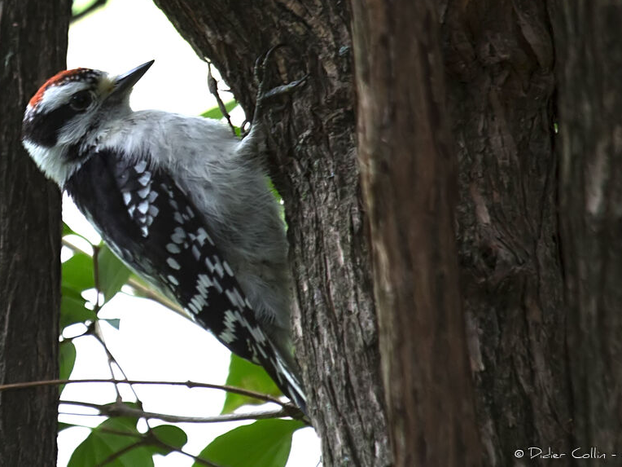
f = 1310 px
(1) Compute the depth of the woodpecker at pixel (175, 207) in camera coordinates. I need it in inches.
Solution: 18.6
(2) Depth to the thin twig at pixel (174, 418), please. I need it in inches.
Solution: 16.9
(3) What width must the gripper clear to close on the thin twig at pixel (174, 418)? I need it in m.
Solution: 0.002
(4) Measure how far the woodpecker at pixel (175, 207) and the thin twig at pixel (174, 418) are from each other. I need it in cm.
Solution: 8.2
